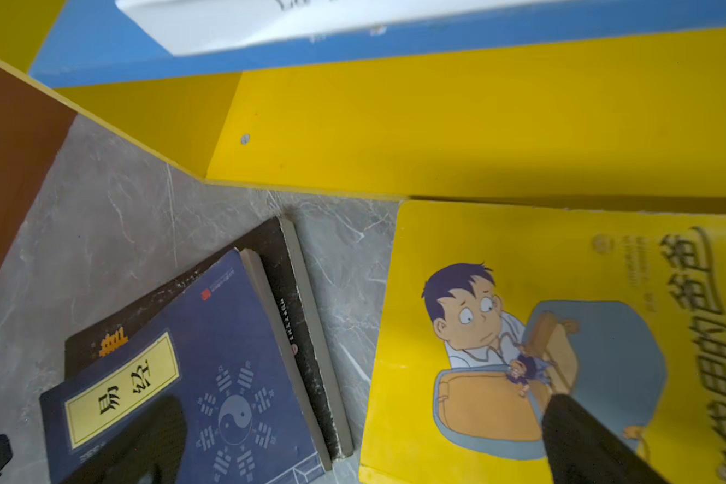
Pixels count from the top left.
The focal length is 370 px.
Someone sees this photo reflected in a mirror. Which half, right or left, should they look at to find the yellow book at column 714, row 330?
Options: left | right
left
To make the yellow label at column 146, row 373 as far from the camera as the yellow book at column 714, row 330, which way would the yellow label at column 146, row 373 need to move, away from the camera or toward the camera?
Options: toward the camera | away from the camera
toward the camera
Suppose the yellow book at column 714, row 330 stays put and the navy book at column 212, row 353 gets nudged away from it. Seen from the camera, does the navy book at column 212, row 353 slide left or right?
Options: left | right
left
